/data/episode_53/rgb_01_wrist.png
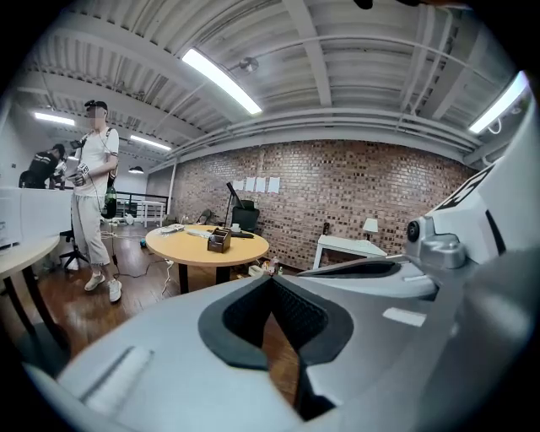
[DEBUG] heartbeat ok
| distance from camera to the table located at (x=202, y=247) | 0.76 metres |
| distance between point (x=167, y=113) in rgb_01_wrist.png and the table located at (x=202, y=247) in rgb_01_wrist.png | 3.41 metres |
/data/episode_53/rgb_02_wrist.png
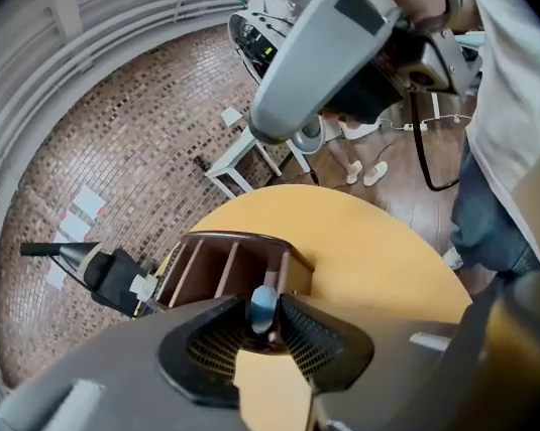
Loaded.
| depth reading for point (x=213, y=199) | 1.71 metres |
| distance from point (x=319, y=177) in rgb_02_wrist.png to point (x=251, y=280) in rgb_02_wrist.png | 1.69 metres |
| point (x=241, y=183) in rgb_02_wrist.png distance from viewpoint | 1.30 metres |
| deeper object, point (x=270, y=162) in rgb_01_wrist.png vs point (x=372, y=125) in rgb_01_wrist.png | point (x=270, y=162) in rgb_01_wrist.png |
